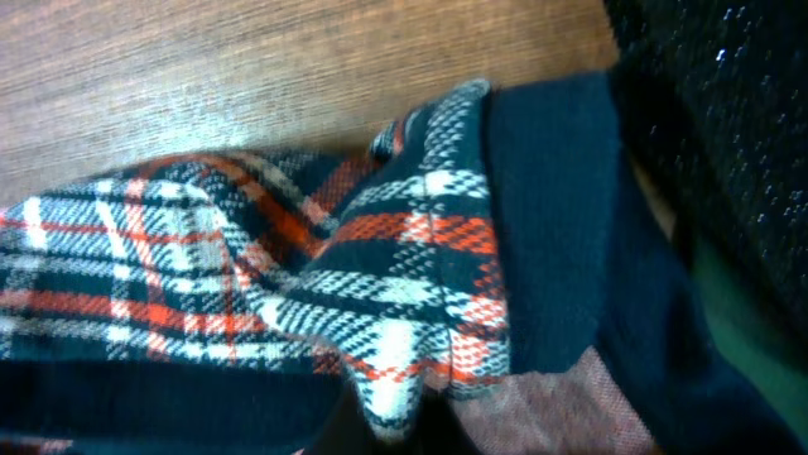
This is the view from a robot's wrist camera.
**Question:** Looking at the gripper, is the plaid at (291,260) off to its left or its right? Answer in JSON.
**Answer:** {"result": "left"}

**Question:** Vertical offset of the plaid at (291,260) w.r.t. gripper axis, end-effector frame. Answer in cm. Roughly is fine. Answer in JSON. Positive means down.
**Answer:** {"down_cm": -2}

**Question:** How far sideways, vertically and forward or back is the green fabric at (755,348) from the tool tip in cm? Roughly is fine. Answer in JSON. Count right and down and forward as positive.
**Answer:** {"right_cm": 8, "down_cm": -1, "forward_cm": 0}

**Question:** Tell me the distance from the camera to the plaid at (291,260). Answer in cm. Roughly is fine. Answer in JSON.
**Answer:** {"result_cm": 10}

